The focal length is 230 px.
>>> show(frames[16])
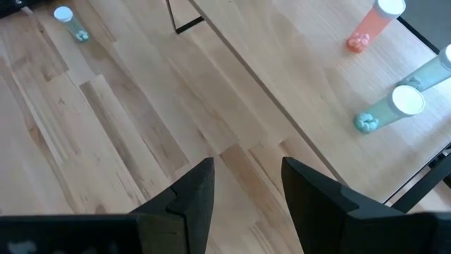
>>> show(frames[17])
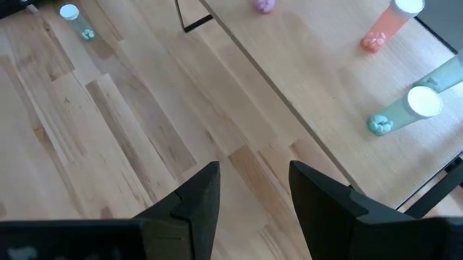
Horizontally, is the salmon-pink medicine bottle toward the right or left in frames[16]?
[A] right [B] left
[A] right
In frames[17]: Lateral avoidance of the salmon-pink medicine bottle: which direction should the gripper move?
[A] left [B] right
[A] left
